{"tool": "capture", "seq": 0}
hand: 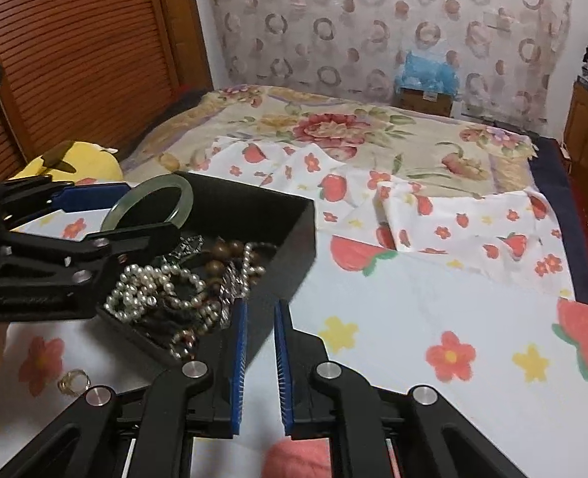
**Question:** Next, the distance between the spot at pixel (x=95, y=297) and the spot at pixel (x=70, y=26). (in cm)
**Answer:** ~104.0 cm

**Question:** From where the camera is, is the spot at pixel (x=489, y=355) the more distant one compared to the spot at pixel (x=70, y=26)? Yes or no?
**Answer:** no

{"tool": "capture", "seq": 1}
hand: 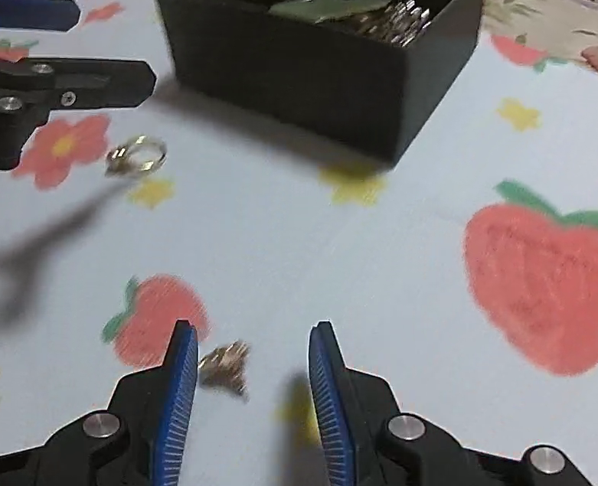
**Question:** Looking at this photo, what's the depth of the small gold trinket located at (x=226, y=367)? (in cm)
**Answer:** ~14.1 cm

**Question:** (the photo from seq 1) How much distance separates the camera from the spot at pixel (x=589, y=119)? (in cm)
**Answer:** ~21.4 cm

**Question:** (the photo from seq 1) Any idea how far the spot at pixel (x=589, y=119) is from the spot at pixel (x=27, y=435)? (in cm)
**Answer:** ~29.1 cm

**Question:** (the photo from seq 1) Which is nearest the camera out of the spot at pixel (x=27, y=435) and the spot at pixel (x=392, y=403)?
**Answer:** the spot at pixel (x=392, y=403)

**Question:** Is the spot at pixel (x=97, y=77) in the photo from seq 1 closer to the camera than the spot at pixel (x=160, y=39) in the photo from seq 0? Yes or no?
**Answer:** yes

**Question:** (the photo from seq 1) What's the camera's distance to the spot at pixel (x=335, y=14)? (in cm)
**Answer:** ~22.4 cm

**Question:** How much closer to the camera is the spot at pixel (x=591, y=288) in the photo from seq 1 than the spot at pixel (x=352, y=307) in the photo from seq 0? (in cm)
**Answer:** 5.3 cm

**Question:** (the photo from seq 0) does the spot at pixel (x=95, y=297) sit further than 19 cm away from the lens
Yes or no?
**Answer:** no

